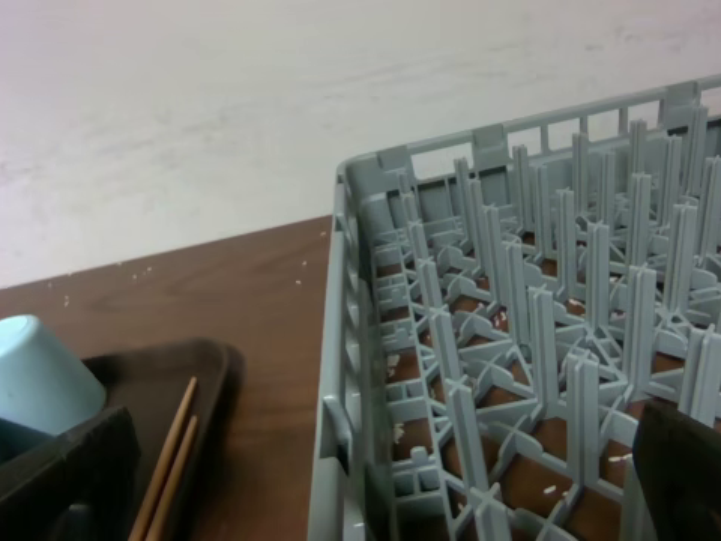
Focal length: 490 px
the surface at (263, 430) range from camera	33.4 centimeters
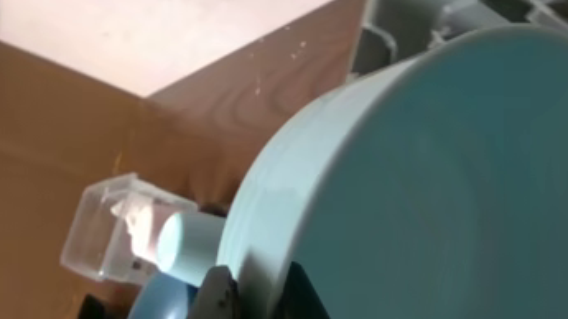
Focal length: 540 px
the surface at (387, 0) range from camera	29.7 centimeters
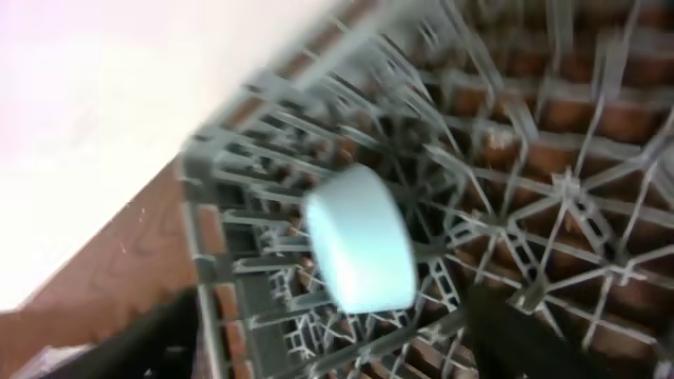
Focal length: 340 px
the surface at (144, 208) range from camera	63.7 centimeters
